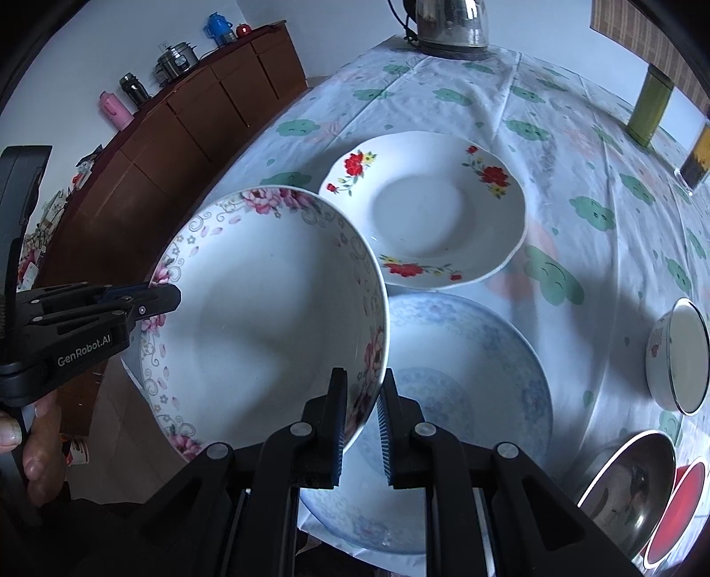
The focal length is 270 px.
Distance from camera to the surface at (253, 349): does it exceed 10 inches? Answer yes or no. no
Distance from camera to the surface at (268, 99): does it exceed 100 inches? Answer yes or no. no
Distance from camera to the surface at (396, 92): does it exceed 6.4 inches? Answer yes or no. yes
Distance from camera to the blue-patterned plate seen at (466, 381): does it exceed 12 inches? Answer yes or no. no
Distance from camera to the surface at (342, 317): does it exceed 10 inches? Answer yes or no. no
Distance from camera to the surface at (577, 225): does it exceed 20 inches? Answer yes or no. no
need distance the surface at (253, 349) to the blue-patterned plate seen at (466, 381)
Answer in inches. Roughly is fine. Estimated: 6 inches.
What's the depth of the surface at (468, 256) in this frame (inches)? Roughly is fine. Maybe 8 inches.
